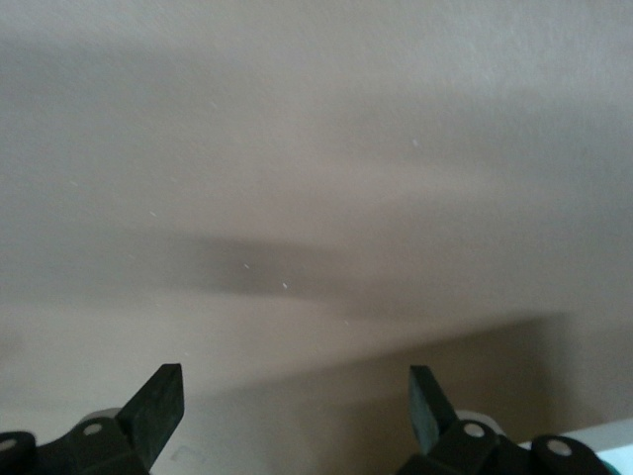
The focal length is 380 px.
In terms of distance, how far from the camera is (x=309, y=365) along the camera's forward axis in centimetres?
26.1

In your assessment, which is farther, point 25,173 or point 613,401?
point 613,401

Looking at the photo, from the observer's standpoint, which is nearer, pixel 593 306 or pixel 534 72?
pixel 534 72

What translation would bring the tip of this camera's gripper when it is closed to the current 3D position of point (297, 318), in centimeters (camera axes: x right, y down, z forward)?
(-0.4, -1.4, 7.9)

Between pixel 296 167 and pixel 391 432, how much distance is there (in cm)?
21.8

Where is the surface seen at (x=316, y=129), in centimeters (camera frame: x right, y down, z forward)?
(-0.1, -5.7, 19.3)

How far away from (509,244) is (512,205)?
0.025 meters

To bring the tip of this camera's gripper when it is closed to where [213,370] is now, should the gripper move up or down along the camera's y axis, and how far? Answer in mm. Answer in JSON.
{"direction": "down", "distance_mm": 25}

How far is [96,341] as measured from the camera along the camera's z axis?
0.807 ft

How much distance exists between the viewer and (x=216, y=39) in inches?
6.85

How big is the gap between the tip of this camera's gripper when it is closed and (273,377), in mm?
107

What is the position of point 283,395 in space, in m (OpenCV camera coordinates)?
(-0.026, 0.109, 0.272)

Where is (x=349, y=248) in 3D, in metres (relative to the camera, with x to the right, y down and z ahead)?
(0.017, 0.004, 0.223)

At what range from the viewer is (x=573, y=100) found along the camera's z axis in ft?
0.623

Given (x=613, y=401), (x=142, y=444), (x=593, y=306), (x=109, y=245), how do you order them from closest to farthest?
1. (x=142, y=444)
2. (x=109, y=245)
3. (x=593, y=306)
4. (x=613, y=401)

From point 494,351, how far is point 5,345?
32.3 cm

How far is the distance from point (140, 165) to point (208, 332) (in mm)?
111

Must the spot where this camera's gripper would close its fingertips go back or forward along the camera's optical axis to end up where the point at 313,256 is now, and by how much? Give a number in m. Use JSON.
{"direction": "forward", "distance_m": 0.060}

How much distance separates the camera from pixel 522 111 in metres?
0.192

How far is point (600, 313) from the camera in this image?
24.9cm

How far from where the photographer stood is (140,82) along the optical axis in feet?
0.593

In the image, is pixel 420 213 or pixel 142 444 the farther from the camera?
pixel 420 213

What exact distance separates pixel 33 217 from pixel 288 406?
0.201m

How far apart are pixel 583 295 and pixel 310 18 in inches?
9.07

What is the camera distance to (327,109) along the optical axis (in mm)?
189

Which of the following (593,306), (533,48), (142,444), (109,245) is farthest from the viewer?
(593,306)

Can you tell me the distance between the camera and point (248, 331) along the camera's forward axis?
0.808ft
